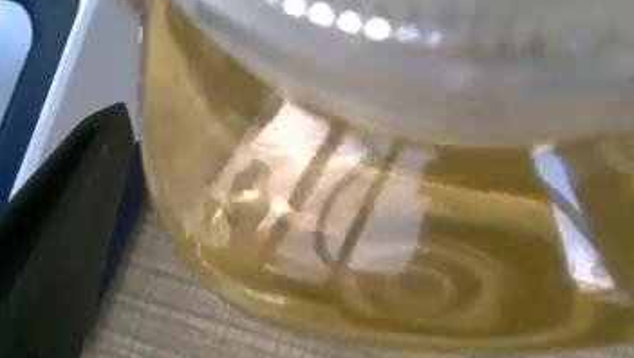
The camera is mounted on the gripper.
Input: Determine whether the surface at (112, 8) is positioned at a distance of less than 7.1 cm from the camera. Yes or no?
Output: No.
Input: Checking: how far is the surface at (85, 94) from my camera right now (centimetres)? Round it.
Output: ~15 cm.
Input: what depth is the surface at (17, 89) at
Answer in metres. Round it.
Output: ~0.15 m.
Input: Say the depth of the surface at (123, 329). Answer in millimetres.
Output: ~189 mm.
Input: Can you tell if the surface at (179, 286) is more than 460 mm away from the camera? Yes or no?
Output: No.
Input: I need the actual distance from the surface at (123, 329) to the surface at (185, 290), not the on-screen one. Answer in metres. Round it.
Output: ~0.02 m.
